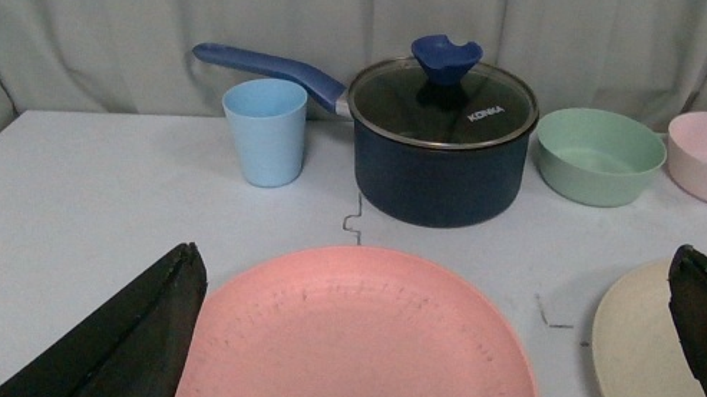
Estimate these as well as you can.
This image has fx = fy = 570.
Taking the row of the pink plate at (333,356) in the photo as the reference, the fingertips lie above it.
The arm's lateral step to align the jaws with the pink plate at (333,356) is 35 millimeters to the left.
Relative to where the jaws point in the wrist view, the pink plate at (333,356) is 256 millimeters down.
